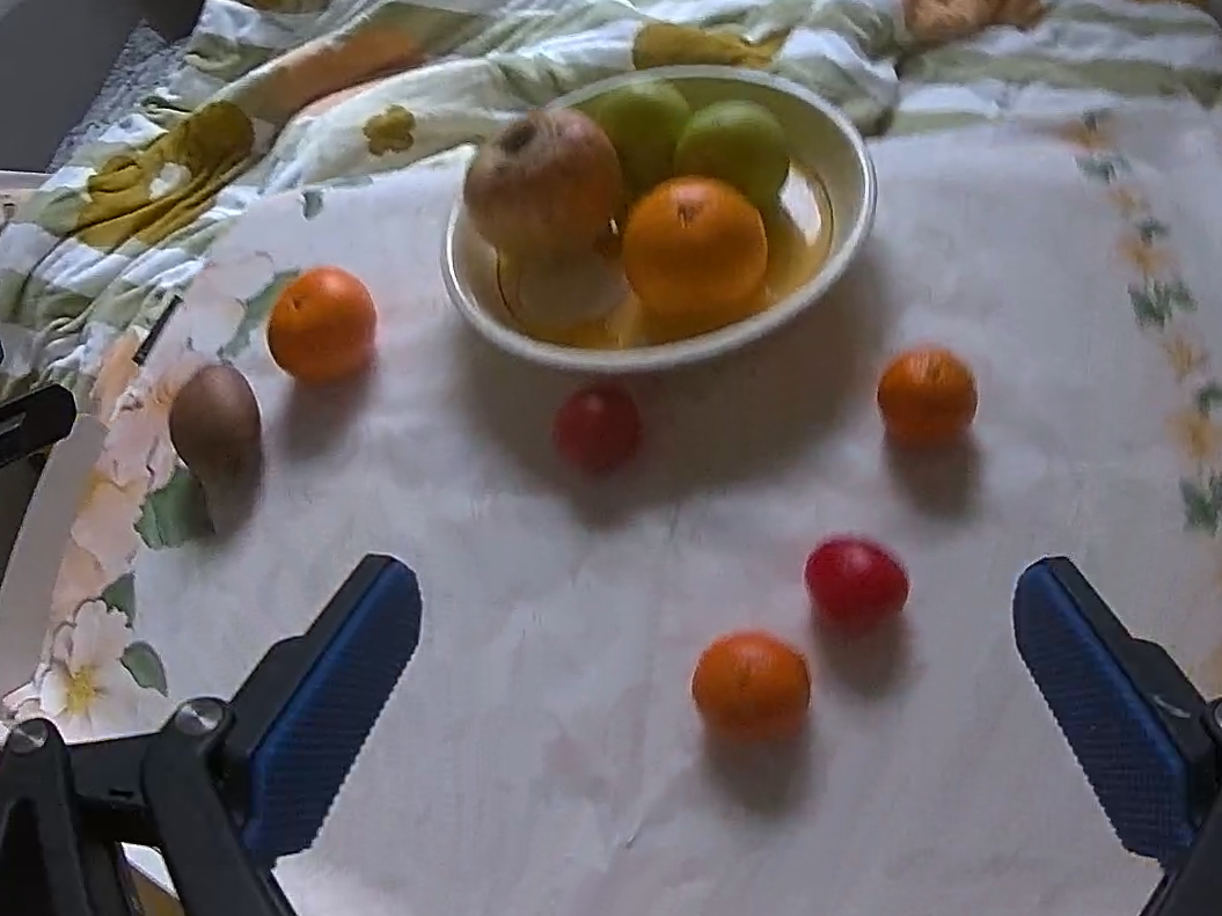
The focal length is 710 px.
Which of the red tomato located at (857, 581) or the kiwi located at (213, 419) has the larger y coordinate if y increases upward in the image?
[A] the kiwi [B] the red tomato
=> A
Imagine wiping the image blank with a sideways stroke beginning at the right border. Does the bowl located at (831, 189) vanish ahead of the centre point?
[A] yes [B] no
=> A
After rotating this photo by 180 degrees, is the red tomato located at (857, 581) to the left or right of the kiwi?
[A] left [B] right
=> A
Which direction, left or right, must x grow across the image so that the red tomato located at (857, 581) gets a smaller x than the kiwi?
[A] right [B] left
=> B
